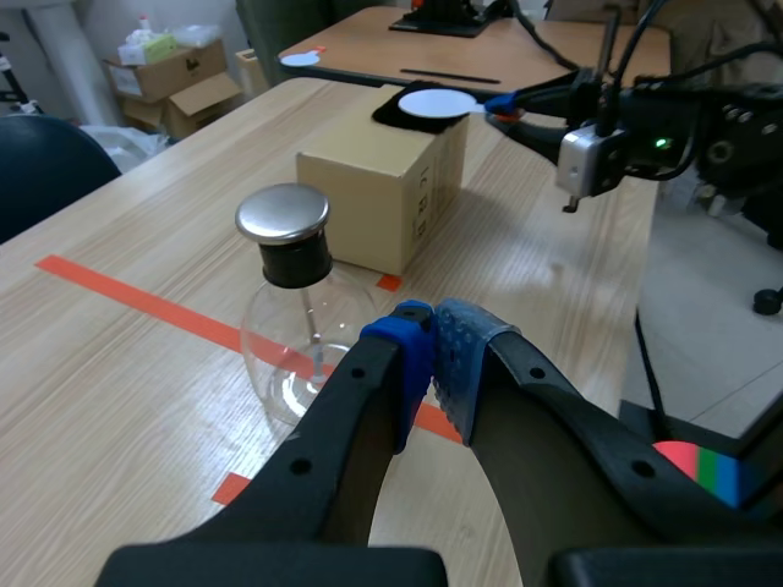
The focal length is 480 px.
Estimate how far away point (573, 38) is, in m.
0.94
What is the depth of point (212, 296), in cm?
42.9
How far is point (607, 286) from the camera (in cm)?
43.0
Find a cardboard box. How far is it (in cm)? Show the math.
Location: (153, 82)
Endpoints: (112, 83), (225, 64)
Size in pixels = sqrt((225 - 112)^2 + (83 - 64)^2) = 115 px
Actual size ≈ 48.8 cm
Depth = focal length * actual size / size in pixels = 480 * 48.8 / 115 = 203.7 cm
